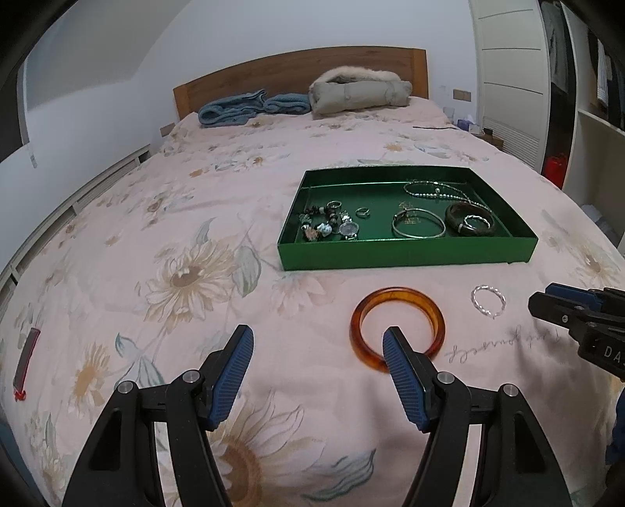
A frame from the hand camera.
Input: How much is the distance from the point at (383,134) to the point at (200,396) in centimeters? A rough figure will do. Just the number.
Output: 83
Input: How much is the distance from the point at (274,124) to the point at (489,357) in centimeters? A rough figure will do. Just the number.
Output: 135
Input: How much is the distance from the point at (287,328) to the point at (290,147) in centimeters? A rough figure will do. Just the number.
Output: 62
